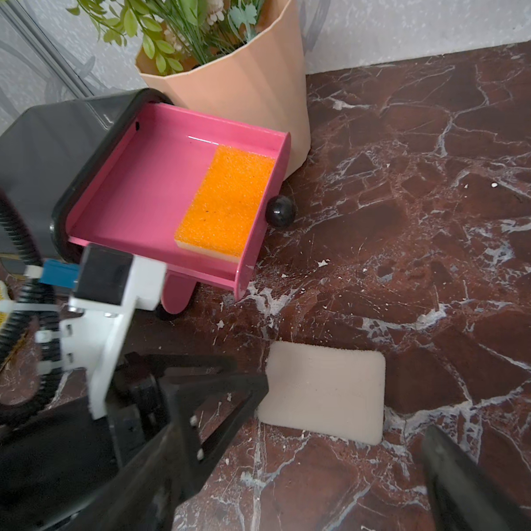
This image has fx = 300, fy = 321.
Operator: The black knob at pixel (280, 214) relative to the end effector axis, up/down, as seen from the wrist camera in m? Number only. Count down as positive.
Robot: -0.004
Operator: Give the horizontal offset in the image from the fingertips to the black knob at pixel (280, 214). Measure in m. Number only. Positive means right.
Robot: -0.020
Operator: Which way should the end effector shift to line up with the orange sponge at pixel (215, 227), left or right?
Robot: left
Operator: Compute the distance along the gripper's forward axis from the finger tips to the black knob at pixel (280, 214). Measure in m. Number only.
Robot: 0.208
